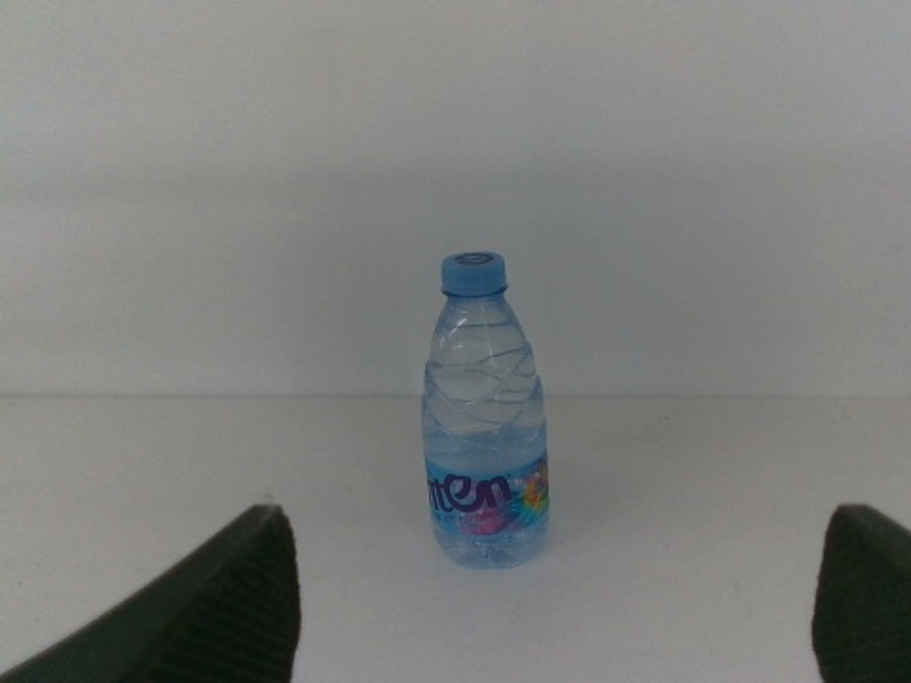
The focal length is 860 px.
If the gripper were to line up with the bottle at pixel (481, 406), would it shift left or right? left
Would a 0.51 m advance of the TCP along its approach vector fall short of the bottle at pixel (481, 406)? No
